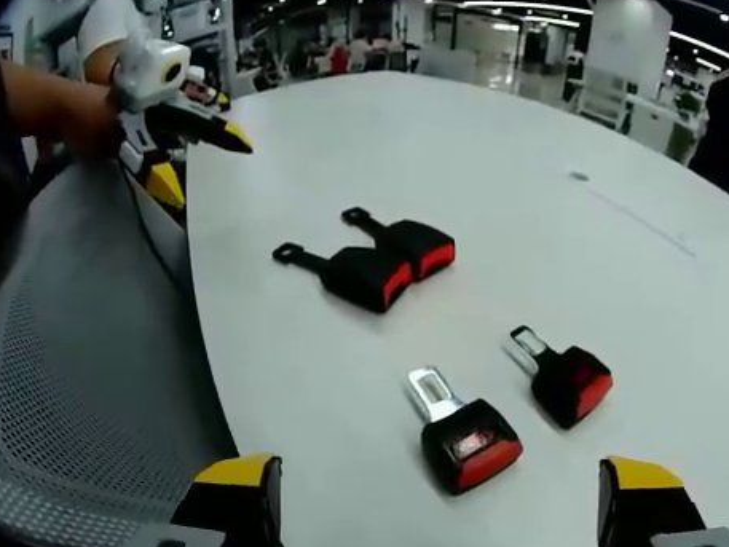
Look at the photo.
camera range to the surface at x=441, y=340: 26.4 cm
the surface at x=441, y=227 camera distance: 39.2 cm
nearer item, the surface at x=511, y=112 vs the surface at x=225, y=337: The surface at x=225, y=337
nearer the camera, the surface at x=185, y=466 or the surface at x=260, y=201: The surface at x=185, y=466
